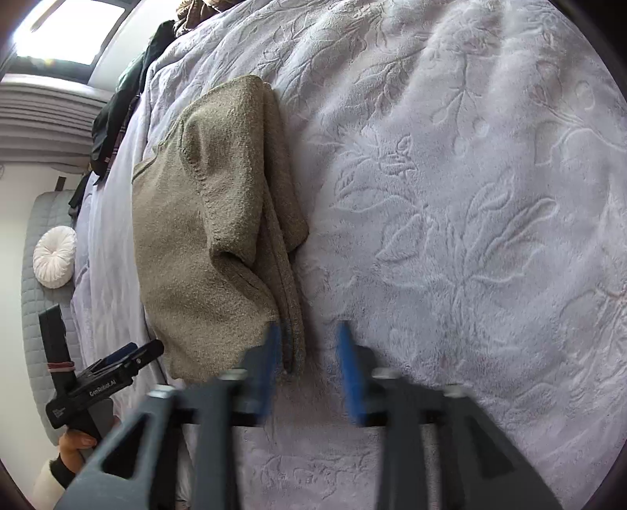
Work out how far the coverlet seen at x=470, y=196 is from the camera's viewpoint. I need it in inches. Approximately 3.9 inches.
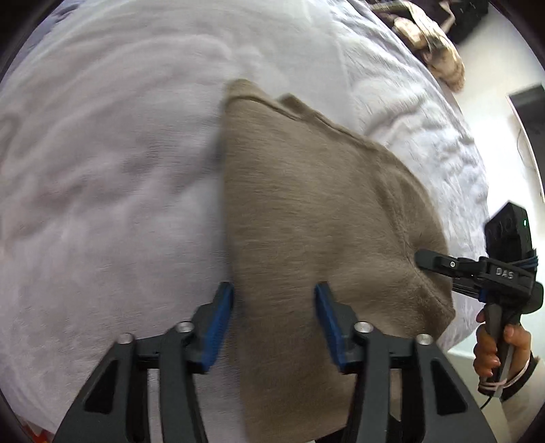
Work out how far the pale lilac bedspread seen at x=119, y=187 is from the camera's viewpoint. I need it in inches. Approximately 4.6 inches.
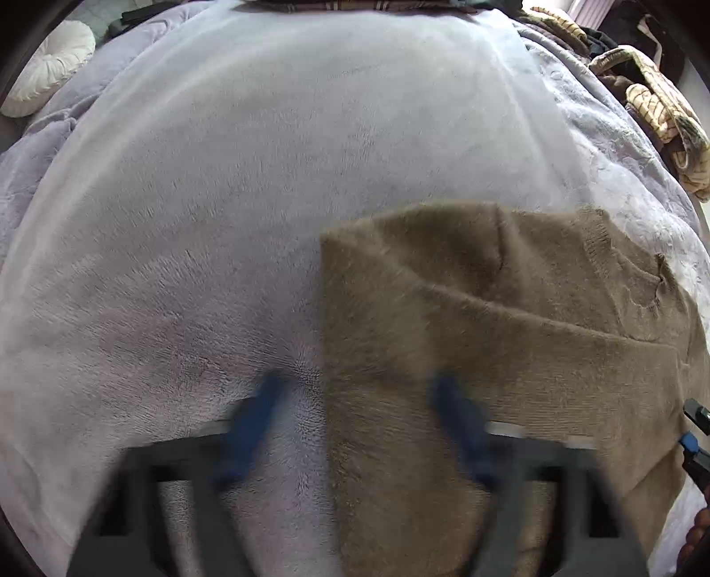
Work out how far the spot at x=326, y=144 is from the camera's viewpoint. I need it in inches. Approximately 4.9 inches.
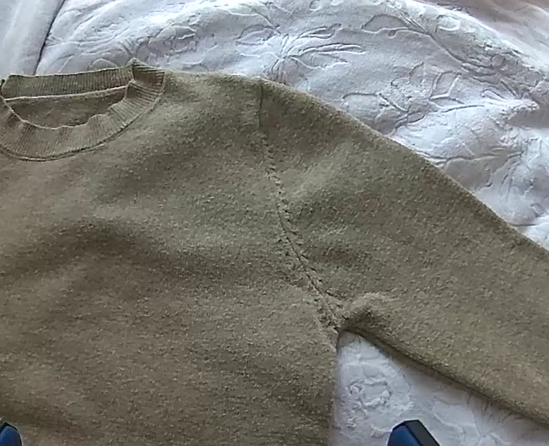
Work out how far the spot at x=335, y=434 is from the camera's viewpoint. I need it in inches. Approximately 9.9 inches.
